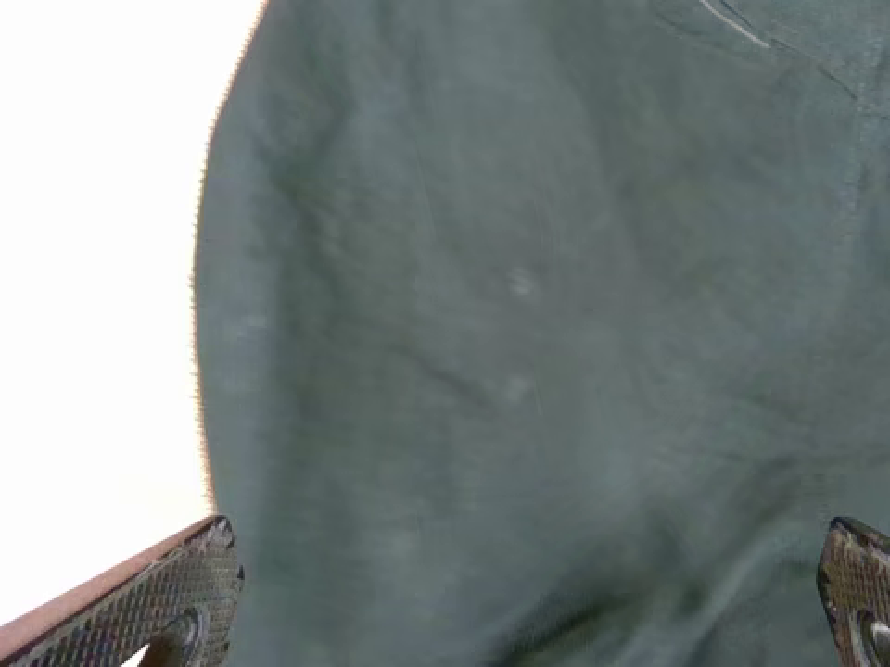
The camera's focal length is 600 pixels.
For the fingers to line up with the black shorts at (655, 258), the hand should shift 2 inches to the right.
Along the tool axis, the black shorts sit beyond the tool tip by 7 inches.
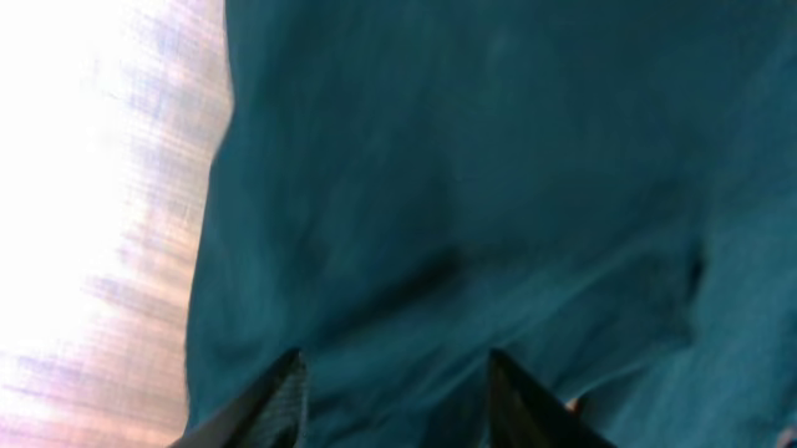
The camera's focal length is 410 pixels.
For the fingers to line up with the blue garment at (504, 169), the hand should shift 2 inches to the right.
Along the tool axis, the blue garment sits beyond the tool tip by 4 inches.
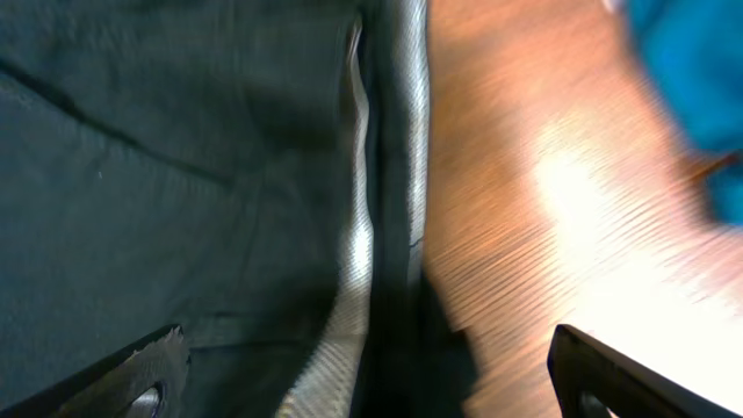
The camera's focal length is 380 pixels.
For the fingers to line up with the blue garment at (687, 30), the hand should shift 7 inches to the right.
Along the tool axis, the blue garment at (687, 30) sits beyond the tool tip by 6 inches.
